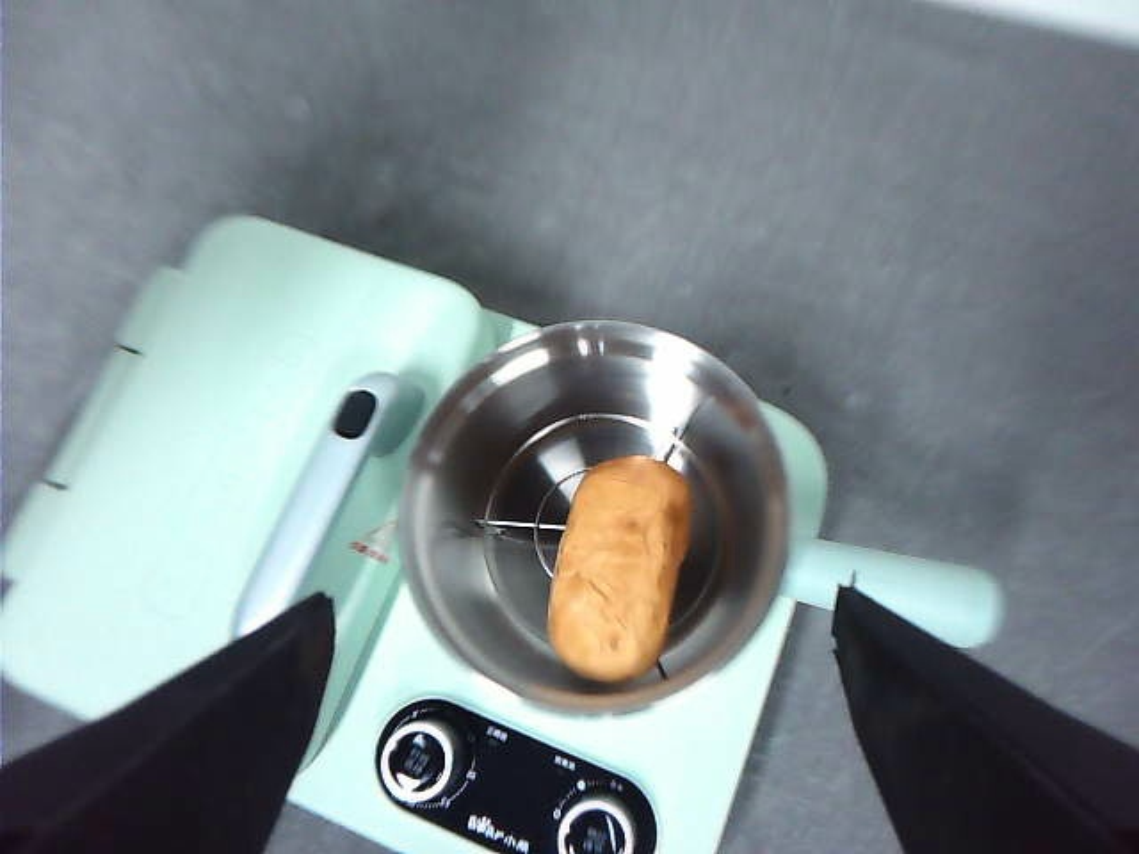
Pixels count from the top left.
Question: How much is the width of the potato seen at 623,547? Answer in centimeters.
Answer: 5 cm

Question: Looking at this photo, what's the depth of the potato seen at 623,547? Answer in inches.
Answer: 12 in

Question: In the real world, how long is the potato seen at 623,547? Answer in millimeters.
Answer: 87 mm

